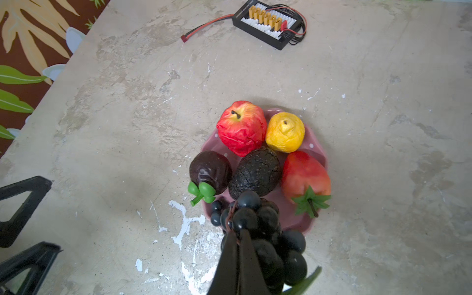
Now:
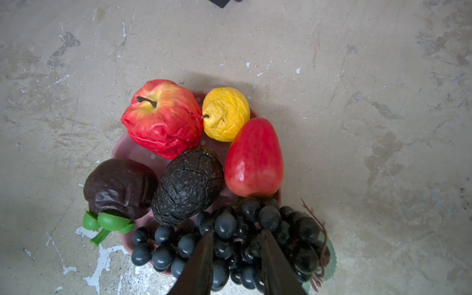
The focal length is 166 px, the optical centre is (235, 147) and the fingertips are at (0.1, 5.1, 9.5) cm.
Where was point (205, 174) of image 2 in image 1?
[270, 166]
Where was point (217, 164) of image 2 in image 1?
[277, 161]
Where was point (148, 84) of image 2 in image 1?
[235, 103]
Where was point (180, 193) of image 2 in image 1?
[253, 176]
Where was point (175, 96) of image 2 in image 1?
[253, 111]
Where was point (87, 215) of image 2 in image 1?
[191, 183]
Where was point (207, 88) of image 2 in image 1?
[267, 108]
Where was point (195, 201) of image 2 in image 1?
[262, 184]
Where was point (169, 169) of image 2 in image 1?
[244, 160]
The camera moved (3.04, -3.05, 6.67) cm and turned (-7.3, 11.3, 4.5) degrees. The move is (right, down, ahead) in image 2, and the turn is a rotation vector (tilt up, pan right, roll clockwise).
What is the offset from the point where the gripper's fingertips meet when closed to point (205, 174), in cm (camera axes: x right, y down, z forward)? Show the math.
In image 1: (270, 166)
Lens distortion: small
Without the rotation = (270, 166) rotated by (7.3, -11.3, -4.5) degrees = (237, 143)
Shift in x = 237 - 205 = 32 px
Pixels from centre = 237 - 235 = 2 px
Depth = (focal length · move right - pixels from centre · move ahead) / shift = (166 · 3.04 - 2 · 6.67) / 32 = (504.64 - 13.34) / 32 = 491.3 / 32 = 15.4 cm
Right of the camera ≈ -2.8 cm
Down from the camera ≈ 2.3 cm
Offset = (right, down, depth) - fingertips = (-2.8, 2.3, 15.4) - (0.1, 5.1, 9.5) = (-2.9, -2.8, 5.9) cm
Between the fingers? no
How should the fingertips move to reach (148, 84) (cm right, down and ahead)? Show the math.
In image 1: (235, 103)
Lens distortion: small
Without the rotation = (235, 103) rotated by (7.3, -11.3, -4.5) degrees = (196, 80)
Shift in x = 196 - 148 = 48 px
Pixels from centre = 196 - 235 = -39 px
Depth = (focal length · move right - pixels from centre · move ahead) / shift = (166 · 3.04 - (-39) · 6.67) / 48 = (504.64 - (-260.13)) / 48 = 764.77 / 48 = 15.9 cm
Right of the camera ≈ -8.4 cm
Down from the camera ≈ -5.6 cm
Offset = (right, down, depth) - fingertips = (-8.4, -5.6, 15.9) - (0.1, 5.1, 9.5) = (-8.5, -10.7, 6.4) cm
Between the fingers? no
